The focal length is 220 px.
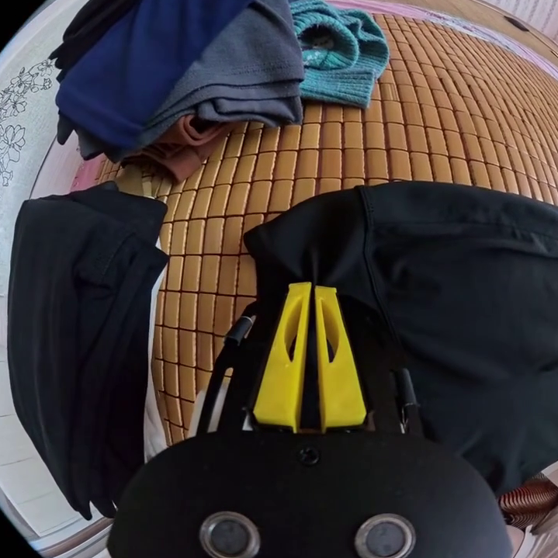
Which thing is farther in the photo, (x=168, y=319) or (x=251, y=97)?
(x=168, y=319)

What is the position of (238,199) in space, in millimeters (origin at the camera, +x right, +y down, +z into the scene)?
(-45, -84, 225)

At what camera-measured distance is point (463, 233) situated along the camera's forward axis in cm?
14.7

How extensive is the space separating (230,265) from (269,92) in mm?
176

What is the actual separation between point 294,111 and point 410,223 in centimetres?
16.6

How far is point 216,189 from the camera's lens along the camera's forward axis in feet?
0.771

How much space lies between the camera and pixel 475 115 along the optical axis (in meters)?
0.156

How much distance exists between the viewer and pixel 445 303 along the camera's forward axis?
148mm

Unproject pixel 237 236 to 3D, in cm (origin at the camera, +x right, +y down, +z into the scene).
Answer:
(-4.3, -4.3, 21.9)

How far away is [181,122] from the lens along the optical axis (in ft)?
0.493

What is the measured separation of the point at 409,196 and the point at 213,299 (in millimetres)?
212

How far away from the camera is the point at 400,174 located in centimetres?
18.2

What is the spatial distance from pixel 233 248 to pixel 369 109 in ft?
0.738

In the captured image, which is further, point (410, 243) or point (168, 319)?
point (168, 319)

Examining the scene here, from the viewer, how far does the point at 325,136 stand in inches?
8.21

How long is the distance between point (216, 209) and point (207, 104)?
0.109m

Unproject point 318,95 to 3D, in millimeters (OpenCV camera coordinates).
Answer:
(35, -210, 196)

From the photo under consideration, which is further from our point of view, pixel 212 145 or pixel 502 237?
pixel 212 145

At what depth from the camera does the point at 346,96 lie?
18.8 centimetres

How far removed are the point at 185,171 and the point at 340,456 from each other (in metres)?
0.286

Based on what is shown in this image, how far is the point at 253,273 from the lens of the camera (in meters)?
0.209
